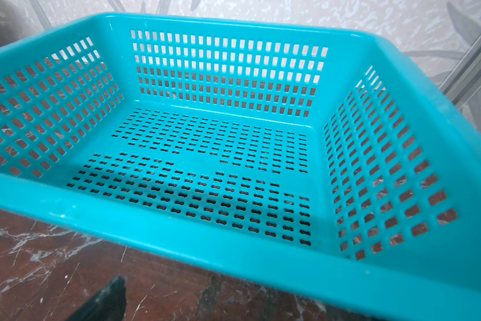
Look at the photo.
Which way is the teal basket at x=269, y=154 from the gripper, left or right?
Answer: right
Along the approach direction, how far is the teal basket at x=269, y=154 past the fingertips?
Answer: 6.5 inches
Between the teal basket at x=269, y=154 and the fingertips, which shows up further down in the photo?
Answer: the fingertips
